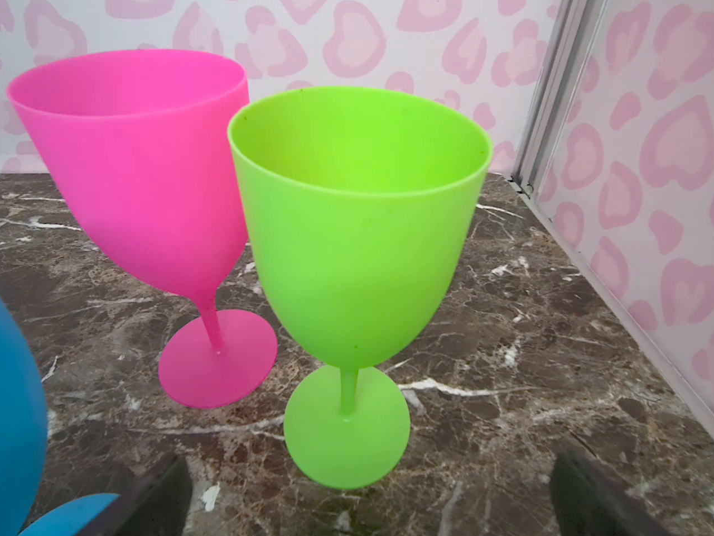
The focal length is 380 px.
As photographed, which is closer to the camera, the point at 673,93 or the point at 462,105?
the point at 673,93

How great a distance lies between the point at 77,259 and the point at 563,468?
0.374 metres

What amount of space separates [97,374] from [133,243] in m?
0.141

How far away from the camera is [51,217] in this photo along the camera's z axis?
14.60 inches

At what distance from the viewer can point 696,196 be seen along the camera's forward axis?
11.99 inches

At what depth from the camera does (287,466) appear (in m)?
0.206

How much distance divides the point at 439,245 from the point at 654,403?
23.4 centimetres

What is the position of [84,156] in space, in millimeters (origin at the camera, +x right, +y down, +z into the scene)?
(-89, -34, 125)

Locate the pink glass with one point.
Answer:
(138,172)

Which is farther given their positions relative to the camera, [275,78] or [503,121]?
[503,121]

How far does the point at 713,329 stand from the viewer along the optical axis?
0.294 meters

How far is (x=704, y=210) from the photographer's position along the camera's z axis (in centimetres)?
29.9

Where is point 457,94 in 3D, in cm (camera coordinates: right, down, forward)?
(12.5, -20.3, 45.8)

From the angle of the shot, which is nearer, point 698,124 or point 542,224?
point 698,124

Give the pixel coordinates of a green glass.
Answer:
(358, 237)

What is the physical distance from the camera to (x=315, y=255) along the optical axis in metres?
0.102

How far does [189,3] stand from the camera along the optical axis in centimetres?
38.6

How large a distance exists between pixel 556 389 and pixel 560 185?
0.317 meters

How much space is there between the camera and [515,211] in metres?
0.411
